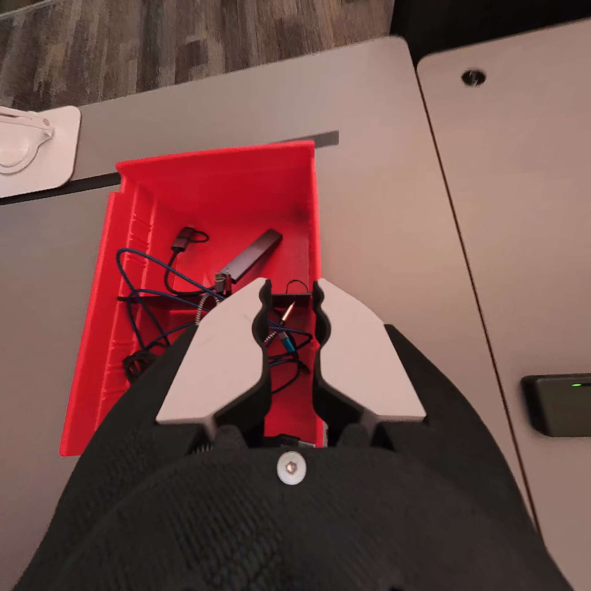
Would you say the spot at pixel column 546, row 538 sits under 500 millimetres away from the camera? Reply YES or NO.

YES

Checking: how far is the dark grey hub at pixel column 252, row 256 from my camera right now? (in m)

0.292 metres or so.

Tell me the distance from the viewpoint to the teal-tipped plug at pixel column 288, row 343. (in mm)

The camera is 245 millimetres from the teal-tipped plug at pixel column 288, row 343.

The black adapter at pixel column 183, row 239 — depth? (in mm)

That's 318 millimetres.

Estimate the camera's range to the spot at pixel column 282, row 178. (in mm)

Roughly 278 millimetres from the viewpoint.

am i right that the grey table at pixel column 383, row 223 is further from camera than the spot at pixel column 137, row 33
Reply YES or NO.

NO

